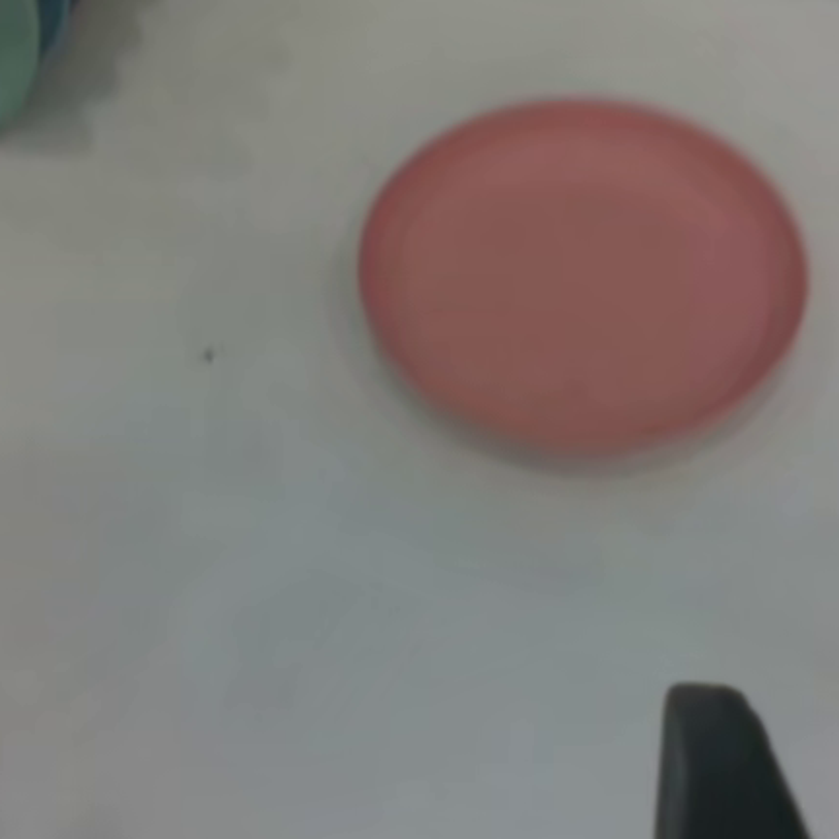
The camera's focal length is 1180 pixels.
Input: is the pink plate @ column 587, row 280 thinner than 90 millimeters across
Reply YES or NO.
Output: NO
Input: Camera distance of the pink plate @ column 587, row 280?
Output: about 53.9 centimeters
